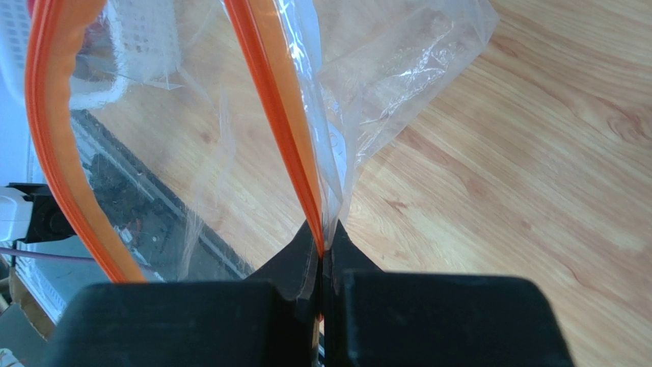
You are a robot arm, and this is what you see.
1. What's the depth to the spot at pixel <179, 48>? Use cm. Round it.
Approx. 41 centimeters.
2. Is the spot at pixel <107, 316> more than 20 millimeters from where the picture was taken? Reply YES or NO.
YES.
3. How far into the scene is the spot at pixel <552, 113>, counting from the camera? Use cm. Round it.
Approx. 25 centimeters.
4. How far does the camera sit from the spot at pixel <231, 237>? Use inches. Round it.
Approx. 18 inches.
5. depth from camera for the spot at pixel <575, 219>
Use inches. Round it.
Approx. 10 inches.
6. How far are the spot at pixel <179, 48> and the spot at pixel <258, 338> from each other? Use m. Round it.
Approx. 0.46 meters.
